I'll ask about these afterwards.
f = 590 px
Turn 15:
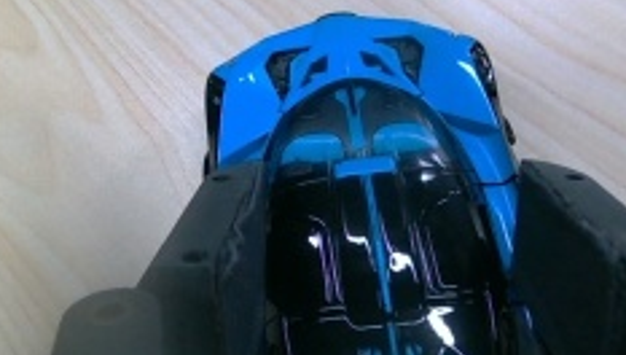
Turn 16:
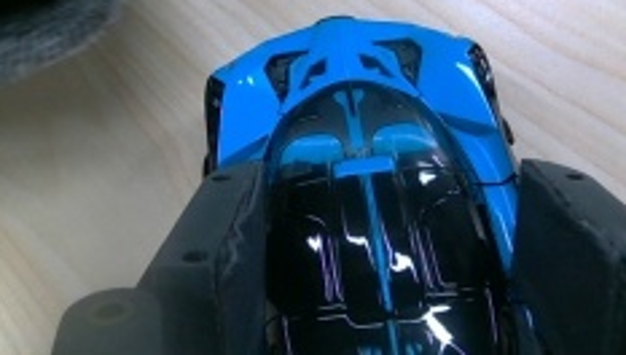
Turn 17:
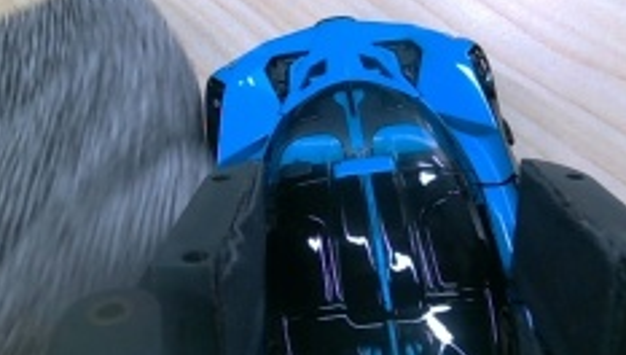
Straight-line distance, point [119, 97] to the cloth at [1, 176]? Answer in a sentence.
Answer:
I'd say 1.2 inches.
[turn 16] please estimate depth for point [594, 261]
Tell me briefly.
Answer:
Somewhere near 2.7 inches.
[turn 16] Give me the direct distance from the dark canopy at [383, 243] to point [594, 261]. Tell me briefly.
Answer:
Looks like 1.1 inches.
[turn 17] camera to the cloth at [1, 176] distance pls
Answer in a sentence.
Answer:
The depth is 5.2 inches.
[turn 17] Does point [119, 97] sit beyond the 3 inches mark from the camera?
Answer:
yep
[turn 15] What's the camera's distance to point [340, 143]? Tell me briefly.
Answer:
About 4.2 inches.
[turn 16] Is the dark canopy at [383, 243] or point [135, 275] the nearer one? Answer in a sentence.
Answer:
The dark canopy at [383, 243] is in front.
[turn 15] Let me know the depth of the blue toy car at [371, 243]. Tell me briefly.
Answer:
3.3 inches from the camera.
